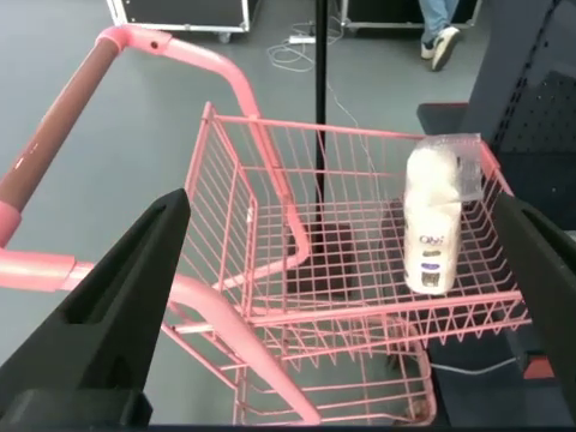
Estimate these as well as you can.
camera range to pixel (174, 138)	1.88 metres
farther object (the pack @ (435, 216) | pixel (255, 66))	Pixel (255, 66)
Euclidean distance pixel (183, 151) to the pack @ (435, 216)	1.52 metres
